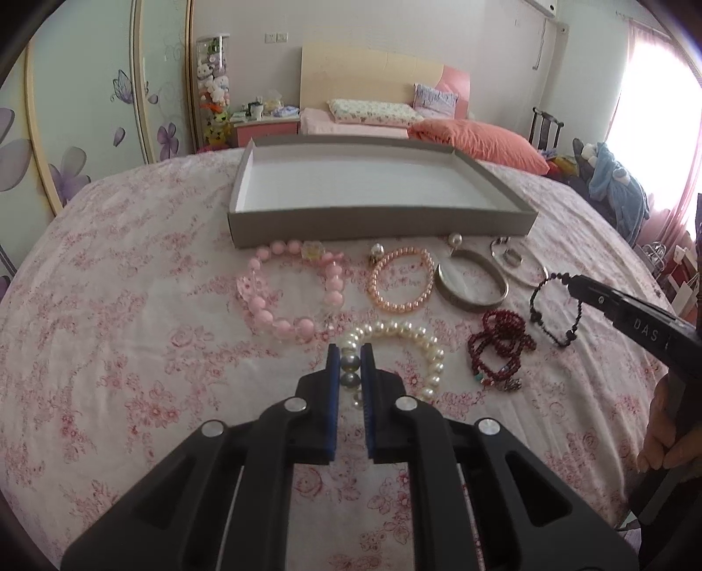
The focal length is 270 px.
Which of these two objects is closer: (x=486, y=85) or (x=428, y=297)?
(x=428, y=297)

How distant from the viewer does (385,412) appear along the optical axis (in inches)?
2.95

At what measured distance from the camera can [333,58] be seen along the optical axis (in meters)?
1.512

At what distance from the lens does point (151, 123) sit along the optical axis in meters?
0.987

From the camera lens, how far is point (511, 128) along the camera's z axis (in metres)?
2.227

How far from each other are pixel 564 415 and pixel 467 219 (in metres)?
0.195

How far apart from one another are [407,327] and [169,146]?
1906 mm

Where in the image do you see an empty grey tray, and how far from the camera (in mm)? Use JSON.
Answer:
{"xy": [382, 223], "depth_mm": 222}

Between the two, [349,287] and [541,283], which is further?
[541,283]

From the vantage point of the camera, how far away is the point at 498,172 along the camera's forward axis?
0.440 metres

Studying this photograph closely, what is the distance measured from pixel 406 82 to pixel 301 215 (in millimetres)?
2301

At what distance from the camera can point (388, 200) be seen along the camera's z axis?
0.284 metres

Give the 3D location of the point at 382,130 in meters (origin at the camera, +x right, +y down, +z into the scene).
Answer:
(0.213, -1.011, 1.533)

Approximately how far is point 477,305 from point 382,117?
1812mm

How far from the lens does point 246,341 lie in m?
0.155

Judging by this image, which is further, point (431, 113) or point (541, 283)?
point (431, 113)

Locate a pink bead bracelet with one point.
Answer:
(285, 290)

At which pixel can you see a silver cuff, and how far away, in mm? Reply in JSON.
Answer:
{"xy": [472, 283], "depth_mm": 210}

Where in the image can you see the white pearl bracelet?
[424, 344]

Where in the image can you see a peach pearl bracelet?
[402,281]

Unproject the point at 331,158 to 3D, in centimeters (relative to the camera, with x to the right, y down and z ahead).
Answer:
(-2.7, -18.3, 35.3)

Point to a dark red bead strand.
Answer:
(500, 347)

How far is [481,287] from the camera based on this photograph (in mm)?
209
